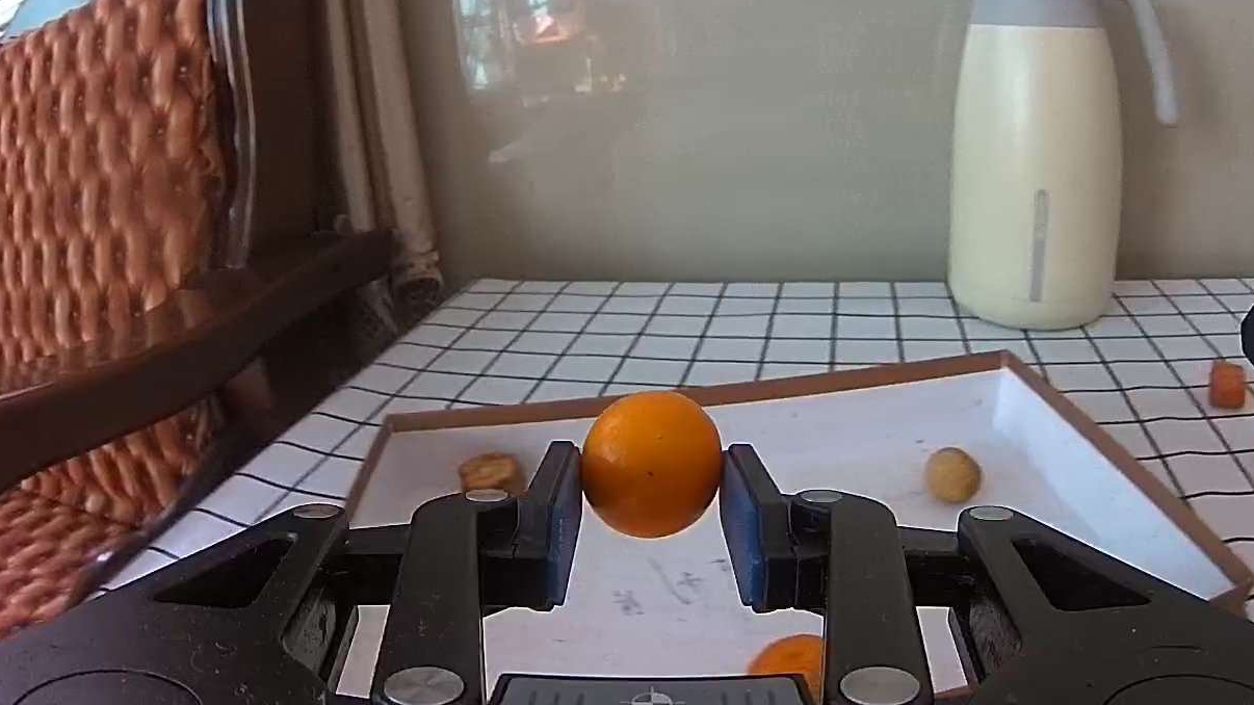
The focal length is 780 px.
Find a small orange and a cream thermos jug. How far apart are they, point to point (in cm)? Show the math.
Small orange: at (650, 469), depth ≈ 14.3 cm
Cream thermos jug: at (1037, 112), depth ≈ 48.4 cm
Gap across the image ≈ 30.5 cm
Depth gap = 48.4 − 14.3 = 34.1 cm
Distance = √(gap across the image² + depth gap²) = √(30.5² + 34.1²) = 45.7 cm
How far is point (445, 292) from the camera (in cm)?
80.9
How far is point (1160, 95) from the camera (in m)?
0.47
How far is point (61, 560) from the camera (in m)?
0.55
